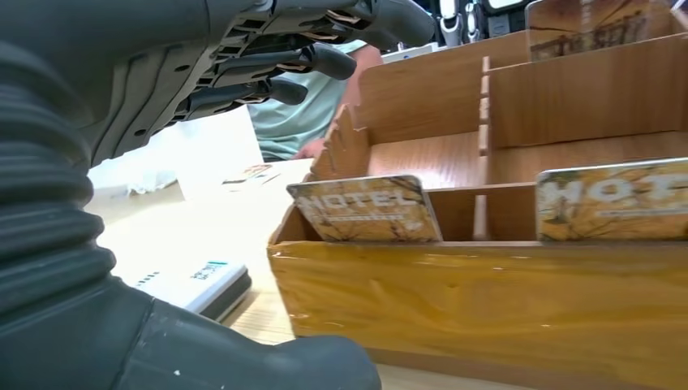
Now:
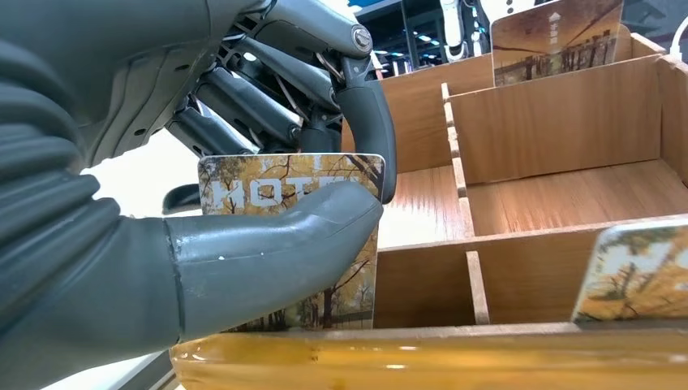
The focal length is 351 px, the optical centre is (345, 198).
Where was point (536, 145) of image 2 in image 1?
[564, 116]
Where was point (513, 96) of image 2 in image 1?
[545, 70]
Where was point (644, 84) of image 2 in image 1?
[669, 59]
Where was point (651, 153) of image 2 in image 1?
[672, 125]
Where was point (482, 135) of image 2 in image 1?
[514, 107]
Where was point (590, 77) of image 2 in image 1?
[619, 53]
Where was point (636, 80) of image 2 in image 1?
[662, 55]
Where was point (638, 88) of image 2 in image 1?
[663, 63]
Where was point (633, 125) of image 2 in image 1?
[655, 97]
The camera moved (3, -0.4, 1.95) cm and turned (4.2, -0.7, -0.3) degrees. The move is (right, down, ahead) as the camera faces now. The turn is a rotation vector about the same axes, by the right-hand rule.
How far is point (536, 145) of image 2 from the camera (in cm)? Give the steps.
In image 1: (564, 116)
Lens distortion: small
Corrected for the turn = (564, 116) rotated by (-4.2, 0.7, 0.3) degrees = (567, 143)
Shift in x = 567 - 536 = 31 px
Pixels from centre = 567 - 345 = 222 px
Depth = (focal length × move right - pixels from centre × move ahead) / shift = (351 × 3 - 222 × 1.95) / 31 = (1053 - 432.9) / 31 = 620.1 / 31 = 20.0 cm
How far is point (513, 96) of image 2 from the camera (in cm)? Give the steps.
In image 1: (545, 70)
Lens distortion: small
Corrected for the turn = (545, 70) rotated by (-4.2, 0.7, 0.3) degrees = (547, 99)
Shift in x = 547 - 513 = 34 px
Pixels from centre = 547 - 345 = 202 px
Depth = (focal length × move right - pixels from centre × move ahead) / shift = (351 × 3 - 202 × 1.95) / 34 = (1053 - 393.9) / 34 = 659.1 / 34 = 19.4 cm
